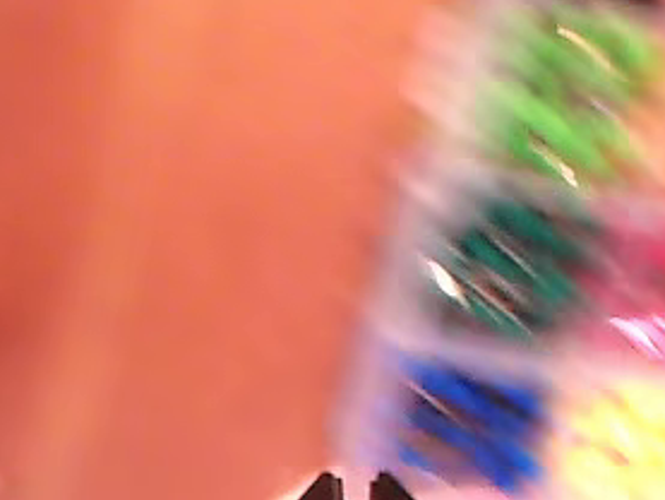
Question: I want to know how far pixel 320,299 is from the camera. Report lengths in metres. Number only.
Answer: 0.161

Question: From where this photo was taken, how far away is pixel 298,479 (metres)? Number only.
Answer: 0.167

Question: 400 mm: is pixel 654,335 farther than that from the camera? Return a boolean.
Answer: false

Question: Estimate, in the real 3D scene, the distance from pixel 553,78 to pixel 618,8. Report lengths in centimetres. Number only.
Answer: 1.3

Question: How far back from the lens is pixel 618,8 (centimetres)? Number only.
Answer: 15.0

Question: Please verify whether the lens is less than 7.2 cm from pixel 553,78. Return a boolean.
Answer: false

